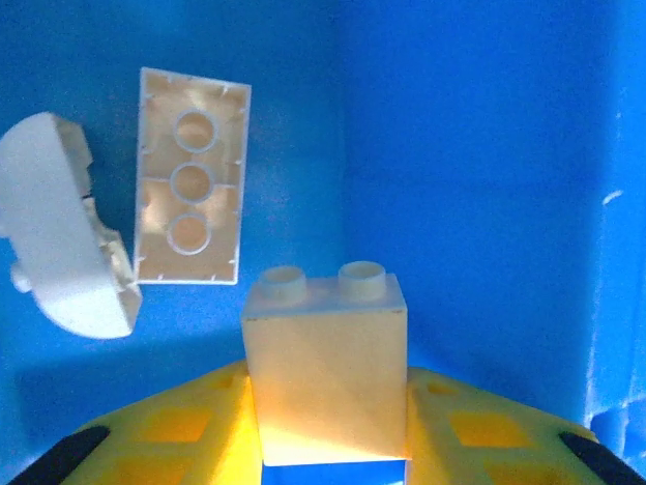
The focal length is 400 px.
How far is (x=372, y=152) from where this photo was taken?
0.139m

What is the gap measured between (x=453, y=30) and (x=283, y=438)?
0.101 m

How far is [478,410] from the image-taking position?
0.226ft

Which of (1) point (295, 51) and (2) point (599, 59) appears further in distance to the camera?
(1) point (295, 51)

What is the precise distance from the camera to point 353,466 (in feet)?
0.455

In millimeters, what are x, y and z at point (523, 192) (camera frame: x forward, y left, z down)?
(79, -40, -10)

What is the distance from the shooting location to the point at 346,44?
15.0 cm

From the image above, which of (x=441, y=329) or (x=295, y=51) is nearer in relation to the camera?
(x=441, y=329)

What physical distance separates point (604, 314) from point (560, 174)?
1.01 inches

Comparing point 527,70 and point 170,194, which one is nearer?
point 527,70

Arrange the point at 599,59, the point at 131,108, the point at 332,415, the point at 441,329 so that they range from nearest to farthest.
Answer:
the point at 599,59, the point at 332,415, the point at 441,329, the point at 131,108

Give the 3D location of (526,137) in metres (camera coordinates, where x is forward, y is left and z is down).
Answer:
(0.078, -0.040, -0.021)

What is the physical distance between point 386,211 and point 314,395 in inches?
2.75

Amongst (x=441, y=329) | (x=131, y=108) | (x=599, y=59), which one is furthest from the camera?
(x=131, y=108)

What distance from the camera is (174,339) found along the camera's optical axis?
6.09 inches

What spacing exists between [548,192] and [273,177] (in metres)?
0.102

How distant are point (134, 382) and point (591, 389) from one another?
148mm

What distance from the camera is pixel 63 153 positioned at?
0.105 metres

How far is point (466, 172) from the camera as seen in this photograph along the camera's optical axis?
95 mm

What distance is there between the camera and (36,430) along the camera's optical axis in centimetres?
14.6

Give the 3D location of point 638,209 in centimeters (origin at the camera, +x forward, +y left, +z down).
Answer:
(6.7, -5.4, -0.6)

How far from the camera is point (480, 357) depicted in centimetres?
9.5

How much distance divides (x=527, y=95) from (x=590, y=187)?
0.022 meters
